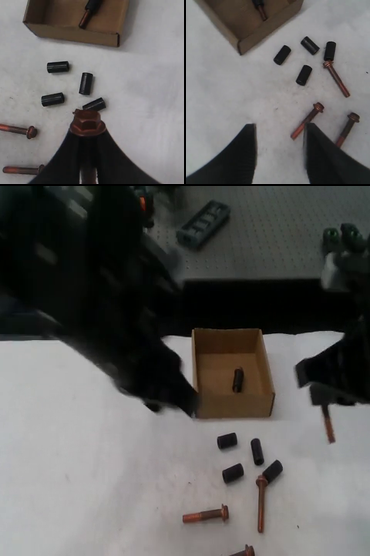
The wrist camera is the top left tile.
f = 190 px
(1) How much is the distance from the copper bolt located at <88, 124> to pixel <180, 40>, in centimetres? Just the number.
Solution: 25.2
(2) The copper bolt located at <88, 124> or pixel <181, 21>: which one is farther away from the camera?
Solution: pixel <181, 21>
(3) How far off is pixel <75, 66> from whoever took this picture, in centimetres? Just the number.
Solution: 30.6
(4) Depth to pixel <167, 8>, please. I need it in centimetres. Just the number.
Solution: 29.6
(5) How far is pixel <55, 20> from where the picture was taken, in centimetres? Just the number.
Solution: 31.5
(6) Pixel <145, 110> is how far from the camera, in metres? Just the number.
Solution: 0.288
